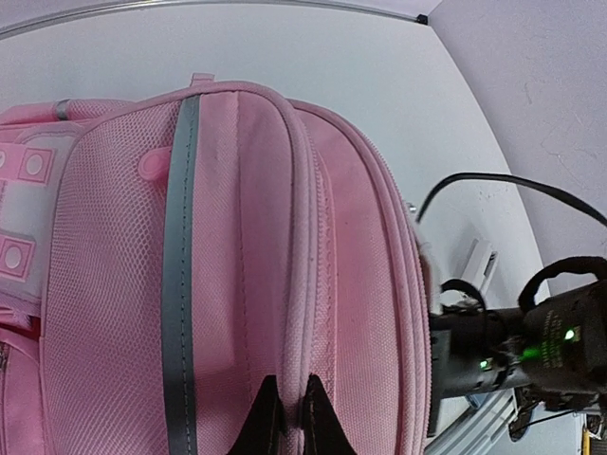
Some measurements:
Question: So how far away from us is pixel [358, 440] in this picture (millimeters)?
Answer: approximately 96 mm

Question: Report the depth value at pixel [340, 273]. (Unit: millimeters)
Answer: approximately 122 mm

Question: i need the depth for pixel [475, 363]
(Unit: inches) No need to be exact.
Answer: approximately 6 in

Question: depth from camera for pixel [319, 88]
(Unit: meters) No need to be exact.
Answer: approximately 0.43 m

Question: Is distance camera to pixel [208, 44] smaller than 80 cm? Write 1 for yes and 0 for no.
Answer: 1

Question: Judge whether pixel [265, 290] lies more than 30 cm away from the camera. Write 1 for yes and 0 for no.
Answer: 0

